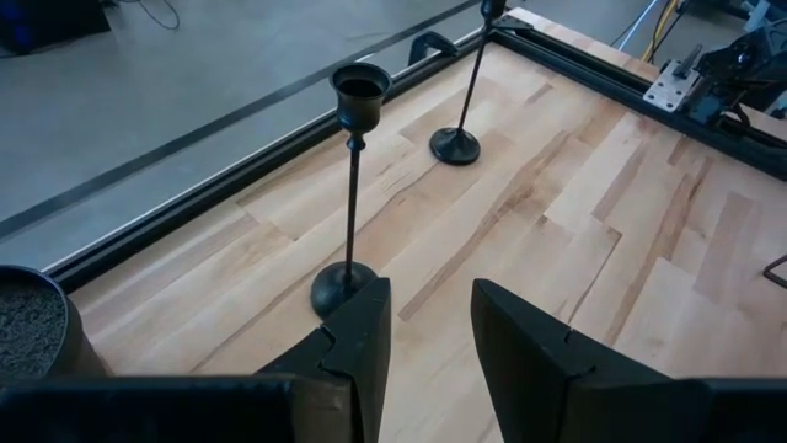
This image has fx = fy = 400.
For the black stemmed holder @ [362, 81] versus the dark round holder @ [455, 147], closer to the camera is the black stemmed holder.
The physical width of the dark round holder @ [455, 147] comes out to 6.7 centimeters.
